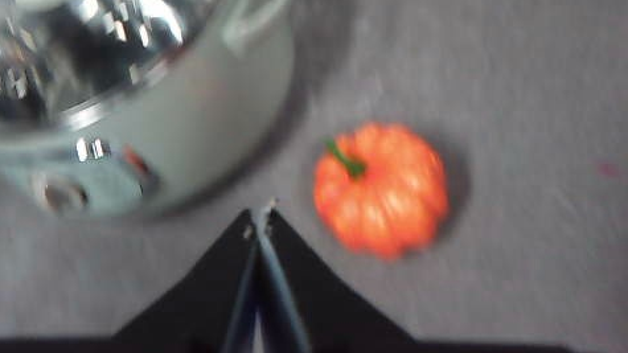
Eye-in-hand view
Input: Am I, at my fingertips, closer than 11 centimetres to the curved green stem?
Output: No.
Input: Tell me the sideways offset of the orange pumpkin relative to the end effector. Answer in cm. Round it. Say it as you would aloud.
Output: Right: seven centimetres.
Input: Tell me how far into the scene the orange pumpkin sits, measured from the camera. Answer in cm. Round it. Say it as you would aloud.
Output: Thirty-five centimetres.
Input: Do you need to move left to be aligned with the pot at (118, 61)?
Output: Yes.
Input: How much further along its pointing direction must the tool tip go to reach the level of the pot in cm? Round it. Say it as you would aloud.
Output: Forty-two centimetres.
